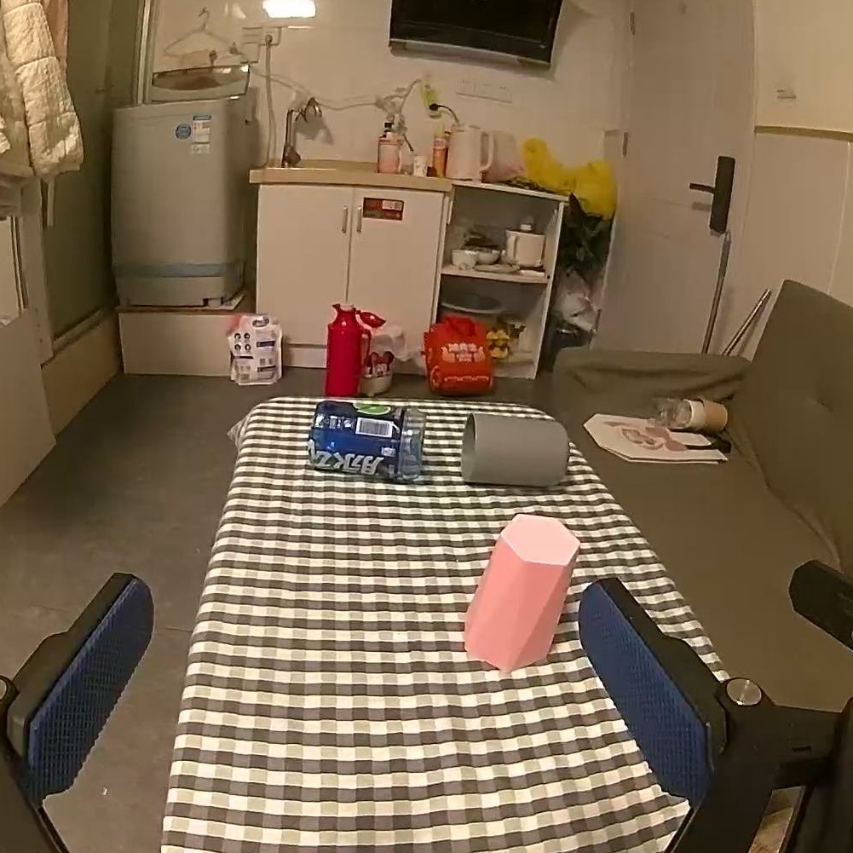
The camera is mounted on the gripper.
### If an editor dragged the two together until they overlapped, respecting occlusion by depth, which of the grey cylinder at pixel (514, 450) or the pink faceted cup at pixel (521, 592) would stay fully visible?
the pink faceted cup

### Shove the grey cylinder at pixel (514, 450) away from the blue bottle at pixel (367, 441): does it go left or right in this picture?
right

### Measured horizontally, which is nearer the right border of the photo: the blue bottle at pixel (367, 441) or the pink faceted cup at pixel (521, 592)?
the pink faceted cup

